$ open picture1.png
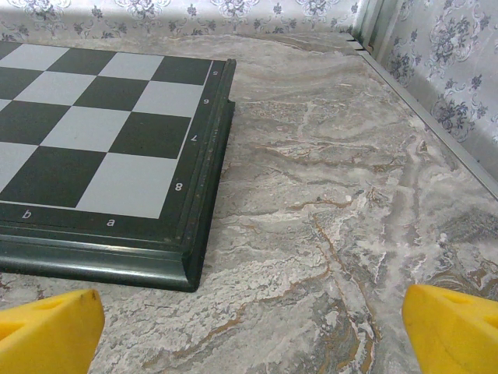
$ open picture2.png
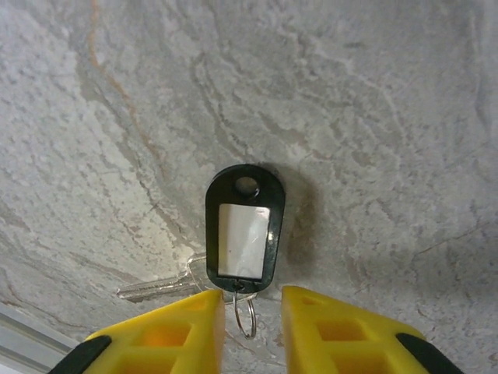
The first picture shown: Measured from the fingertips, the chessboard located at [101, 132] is 14.3 cm away.
